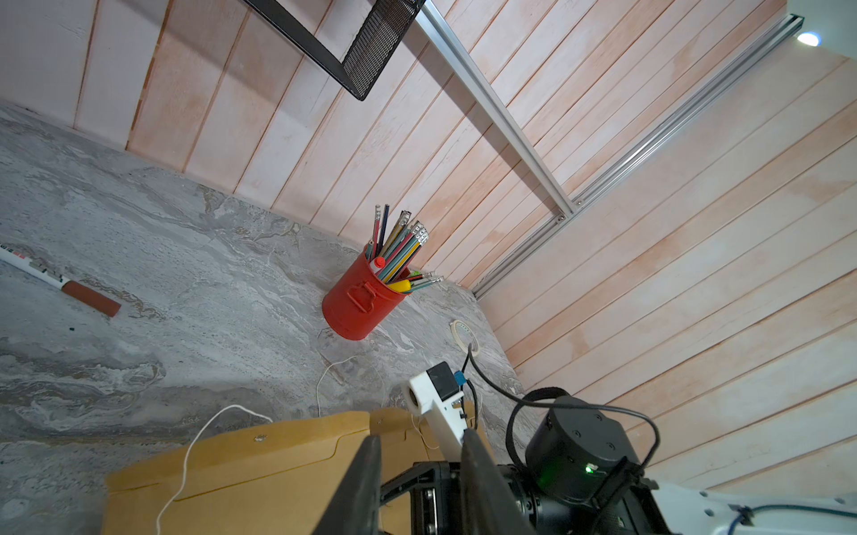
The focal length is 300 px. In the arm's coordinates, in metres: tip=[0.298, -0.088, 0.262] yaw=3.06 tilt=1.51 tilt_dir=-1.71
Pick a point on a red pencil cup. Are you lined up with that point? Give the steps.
Red pencil cup: at (358, 303)
Going straight down, the gripper lands: below the image
Error right in the image ≈ 0.036 m
Error up in the image ≈ 0.284 m
Image right, in the arm's axes = (cos(yaw), sin(yaw)) = (cos(3.06), sin(3.06)) = (-0.997, 0.082)
Image up, in the arm's axes = (-sin(yaw), cos(yaw)) = (-0.082, -0.997)
Move = error right × image right + error up × image up = 0.036 × (-0.997, 0.082) + 0.284 × (-0.082, -0.997) = (-0.059, -0.280) m
Goal = tip + move = (0.298, -0.088) + (-0.059, -0.280) = (0.239, -0.368) m
Length of the move = √((-0.059)² + (-0.280)²) = 0.286 m
Lined up (within 0.02 m)? 0.286 ≥ 0.02, so no
